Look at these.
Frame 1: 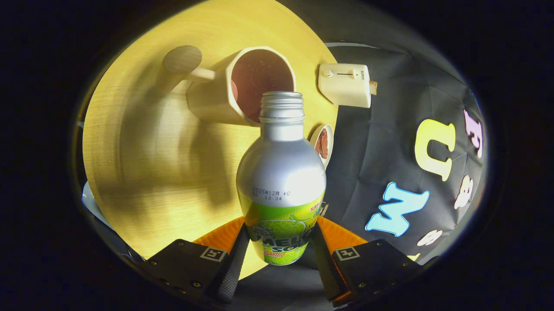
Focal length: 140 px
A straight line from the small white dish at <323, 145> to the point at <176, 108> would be 19 inches long.
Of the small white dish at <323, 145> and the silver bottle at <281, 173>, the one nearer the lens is the silver bottle.
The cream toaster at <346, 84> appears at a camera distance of 14 inches.
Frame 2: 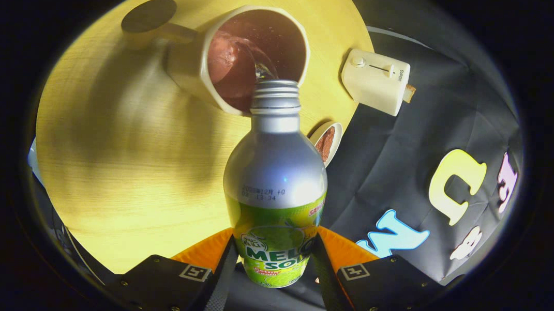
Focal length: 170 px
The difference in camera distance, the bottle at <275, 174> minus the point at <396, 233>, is -17 inches.
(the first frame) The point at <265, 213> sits 3 inches from the camera.
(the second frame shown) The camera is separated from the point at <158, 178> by 8 inches.
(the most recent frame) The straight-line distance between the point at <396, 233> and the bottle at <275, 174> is 30 inches.
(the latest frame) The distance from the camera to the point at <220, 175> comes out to 11 inches.
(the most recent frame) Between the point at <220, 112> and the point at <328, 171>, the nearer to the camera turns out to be the point at <220, 112>.
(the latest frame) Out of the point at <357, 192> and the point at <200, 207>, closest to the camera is the point at <200, 207>.
